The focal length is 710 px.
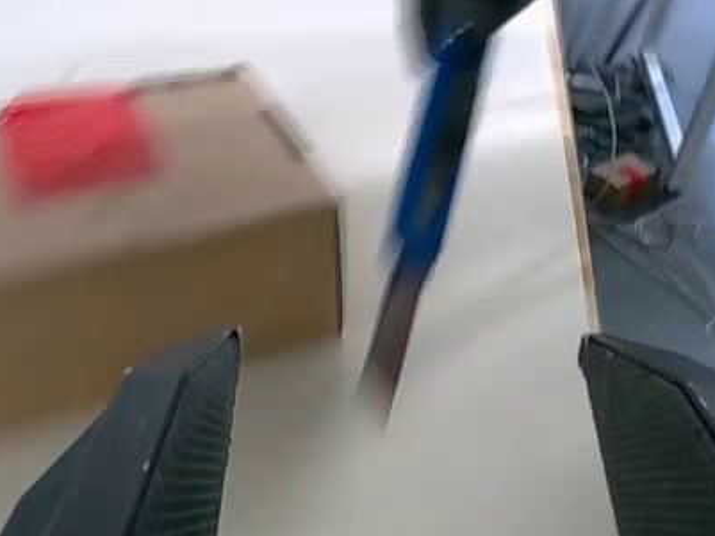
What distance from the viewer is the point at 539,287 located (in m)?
0.278

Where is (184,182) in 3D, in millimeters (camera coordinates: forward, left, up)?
(222, 54, 27)

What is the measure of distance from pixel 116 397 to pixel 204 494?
0.015 meters

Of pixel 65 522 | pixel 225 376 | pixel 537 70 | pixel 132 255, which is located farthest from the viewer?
pixel 537 70

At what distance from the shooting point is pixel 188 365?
0.079m

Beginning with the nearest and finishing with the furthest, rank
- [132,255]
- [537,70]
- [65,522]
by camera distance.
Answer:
[65,522]
[132,255]
[537,70]

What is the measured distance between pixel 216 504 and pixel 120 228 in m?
0.137

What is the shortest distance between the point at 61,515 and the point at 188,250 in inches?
5.81

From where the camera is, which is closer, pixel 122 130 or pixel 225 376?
pixel 225 376

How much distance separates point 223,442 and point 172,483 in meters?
0.022

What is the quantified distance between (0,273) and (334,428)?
0.105 metres

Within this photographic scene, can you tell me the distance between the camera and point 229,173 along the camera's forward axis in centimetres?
22.5

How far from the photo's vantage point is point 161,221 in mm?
206

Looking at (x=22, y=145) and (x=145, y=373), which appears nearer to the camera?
(x=145, y=373)

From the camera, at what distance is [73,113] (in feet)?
0.829

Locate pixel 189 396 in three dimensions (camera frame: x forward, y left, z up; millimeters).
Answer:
(75, 18, -14)

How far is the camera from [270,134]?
246 mm

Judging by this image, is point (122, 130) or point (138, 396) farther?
point (122, 130)

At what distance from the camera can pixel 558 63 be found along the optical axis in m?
0.449

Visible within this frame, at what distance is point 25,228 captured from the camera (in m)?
0.202

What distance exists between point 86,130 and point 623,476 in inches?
8.43

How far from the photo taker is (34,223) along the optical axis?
0.204 meters

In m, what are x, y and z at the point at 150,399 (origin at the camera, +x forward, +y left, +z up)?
(0.073, 0.022, -0.014)
